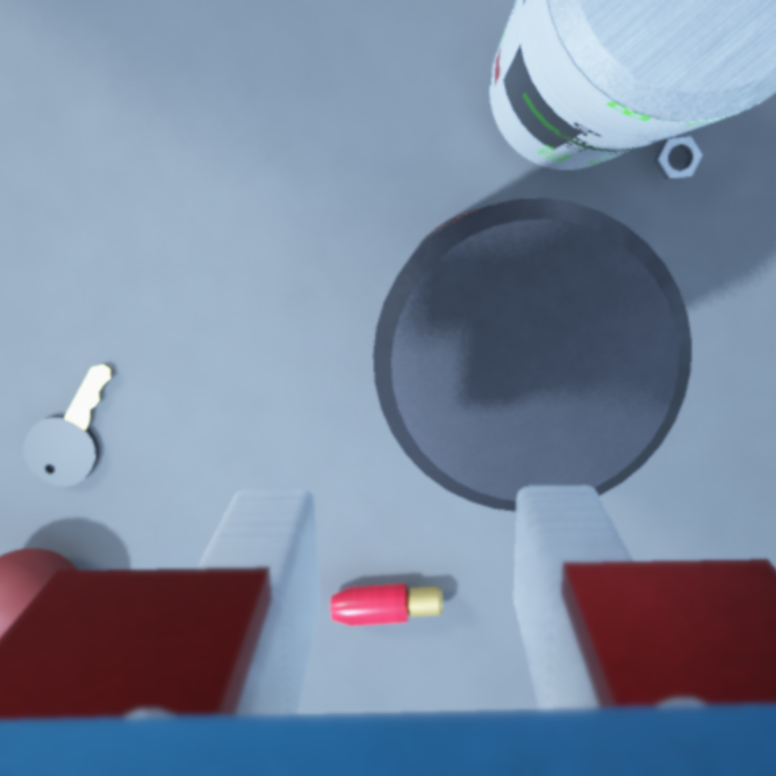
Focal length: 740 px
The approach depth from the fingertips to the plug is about 15 cm.
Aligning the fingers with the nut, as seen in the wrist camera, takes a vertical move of 5 cm up.
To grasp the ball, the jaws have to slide left.
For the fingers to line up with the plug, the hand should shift 1 cm to the left.
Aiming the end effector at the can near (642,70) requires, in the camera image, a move up.
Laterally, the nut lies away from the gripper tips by 10 cm to the right.
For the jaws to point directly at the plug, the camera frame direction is down.
